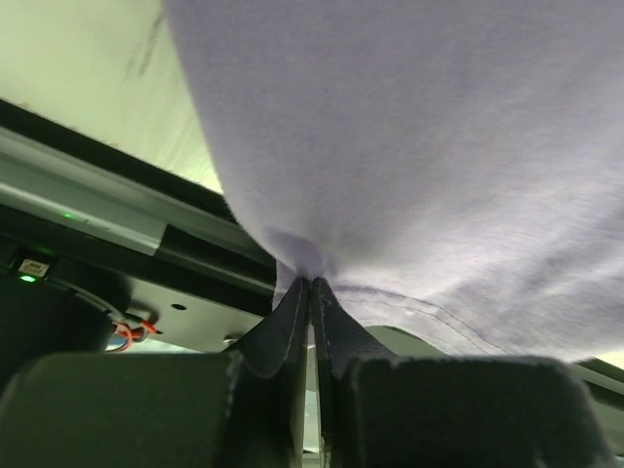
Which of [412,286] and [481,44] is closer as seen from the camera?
[481,44]

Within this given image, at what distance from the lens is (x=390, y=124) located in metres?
0.084

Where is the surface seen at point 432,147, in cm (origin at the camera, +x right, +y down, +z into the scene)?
(2.8, -2.2, 8.8)

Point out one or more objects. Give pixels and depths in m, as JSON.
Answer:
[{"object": "lavender cloth", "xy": [409, 116], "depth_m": 0.082}]

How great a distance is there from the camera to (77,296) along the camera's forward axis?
0.137m

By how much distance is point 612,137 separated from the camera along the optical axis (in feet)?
0.261

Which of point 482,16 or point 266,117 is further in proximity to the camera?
point 266,117

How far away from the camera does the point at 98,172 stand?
0.358 feet

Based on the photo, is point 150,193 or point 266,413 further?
point 150,193

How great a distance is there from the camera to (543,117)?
0.261ft

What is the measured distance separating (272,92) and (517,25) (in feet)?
0.153

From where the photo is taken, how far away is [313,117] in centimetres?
8.5

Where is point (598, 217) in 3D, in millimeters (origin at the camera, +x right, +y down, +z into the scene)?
(75, -7, 97)

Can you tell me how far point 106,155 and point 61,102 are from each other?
0.018 m

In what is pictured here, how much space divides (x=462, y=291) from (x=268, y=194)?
78mm

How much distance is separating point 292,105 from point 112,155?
0.053 metres

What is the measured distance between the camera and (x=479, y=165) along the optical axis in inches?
3.59

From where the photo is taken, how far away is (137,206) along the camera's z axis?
0.402 ft
